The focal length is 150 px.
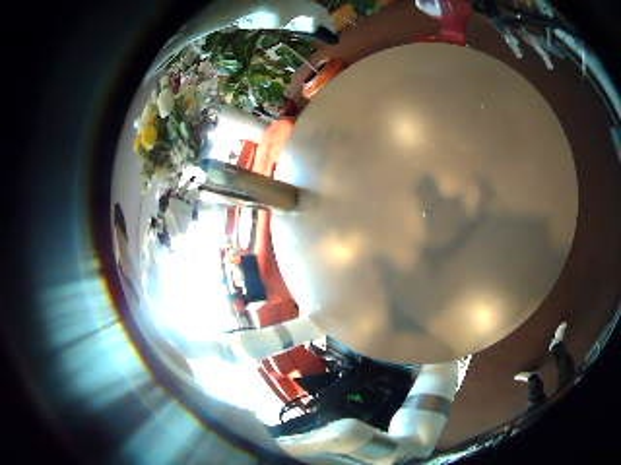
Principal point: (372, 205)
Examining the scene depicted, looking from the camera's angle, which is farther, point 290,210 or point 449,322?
point 290,210

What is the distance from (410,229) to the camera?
9.37 inches

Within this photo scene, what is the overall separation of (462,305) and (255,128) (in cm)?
324.1

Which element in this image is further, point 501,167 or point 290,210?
point 290,210

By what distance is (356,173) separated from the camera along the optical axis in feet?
1.03

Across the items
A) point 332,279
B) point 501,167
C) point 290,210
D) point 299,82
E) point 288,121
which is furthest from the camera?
point 299,82

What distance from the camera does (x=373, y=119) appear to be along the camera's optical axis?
1.022 ft

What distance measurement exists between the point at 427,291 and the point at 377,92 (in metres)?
0.46

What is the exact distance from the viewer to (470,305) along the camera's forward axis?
167 mm

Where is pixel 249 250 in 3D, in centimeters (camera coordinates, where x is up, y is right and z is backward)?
(-62.3, -166.9, -153.1)

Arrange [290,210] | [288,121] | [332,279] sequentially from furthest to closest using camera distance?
1. [288,121]
2. [290,210]
3. [332,279]

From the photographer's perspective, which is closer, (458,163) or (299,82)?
(458,163)

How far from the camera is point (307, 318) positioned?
41.3 cm

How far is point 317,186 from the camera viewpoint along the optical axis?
38.3cm

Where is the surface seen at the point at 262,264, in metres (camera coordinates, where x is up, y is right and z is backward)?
(-0.432, -0.795, -0.845)

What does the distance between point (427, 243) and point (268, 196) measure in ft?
1.33

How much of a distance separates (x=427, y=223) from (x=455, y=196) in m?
0.06

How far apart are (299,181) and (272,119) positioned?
3923mm

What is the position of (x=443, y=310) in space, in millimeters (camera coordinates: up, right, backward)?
(-172, 114, -187)

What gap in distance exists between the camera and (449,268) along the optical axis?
0.20 meters

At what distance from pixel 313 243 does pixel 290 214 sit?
0.16m

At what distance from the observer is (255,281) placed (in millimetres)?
779

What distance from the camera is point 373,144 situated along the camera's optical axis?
0.987ft
